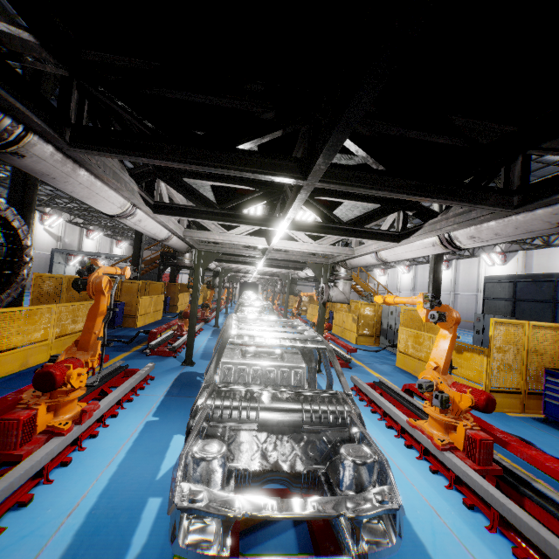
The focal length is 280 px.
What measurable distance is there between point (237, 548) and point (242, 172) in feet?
9.88

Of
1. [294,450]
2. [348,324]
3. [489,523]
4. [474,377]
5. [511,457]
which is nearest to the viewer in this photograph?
[294,450]

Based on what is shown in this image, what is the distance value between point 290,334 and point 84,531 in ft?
9.29

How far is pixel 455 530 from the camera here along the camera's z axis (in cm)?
306

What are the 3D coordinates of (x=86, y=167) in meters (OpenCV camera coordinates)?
(-1.78, -1.04, 2.58)

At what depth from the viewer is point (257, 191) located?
4.38 meters

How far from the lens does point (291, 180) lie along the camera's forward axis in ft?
7.98

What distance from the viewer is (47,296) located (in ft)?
30.6

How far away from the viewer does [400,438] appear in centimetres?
499

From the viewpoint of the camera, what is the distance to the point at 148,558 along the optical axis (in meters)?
2.44

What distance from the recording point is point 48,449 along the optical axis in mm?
3182

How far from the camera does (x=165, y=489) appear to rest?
128 inches

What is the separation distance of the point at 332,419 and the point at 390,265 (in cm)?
4627

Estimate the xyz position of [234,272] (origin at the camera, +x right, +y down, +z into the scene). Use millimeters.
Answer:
(-3239, -472, 20125)

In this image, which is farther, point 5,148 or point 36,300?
point 36,300

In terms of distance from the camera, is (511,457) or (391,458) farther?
(511,457)

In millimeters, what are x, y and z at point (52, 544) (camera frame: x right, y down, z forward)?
(-2012, 2353, 2480)

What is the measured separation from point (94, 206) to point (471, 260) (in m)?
36.0

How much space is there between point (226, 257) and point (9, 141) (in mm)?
8290

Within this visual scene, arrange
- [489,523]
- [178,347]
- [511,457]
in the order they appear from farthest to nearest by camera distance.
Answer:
[178,347] → [511,457] → [489,523]

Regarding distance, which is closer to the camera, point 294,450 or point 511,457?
point 294,450

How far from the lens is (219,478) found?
225 cm

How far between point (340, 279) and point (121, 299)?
423 inches
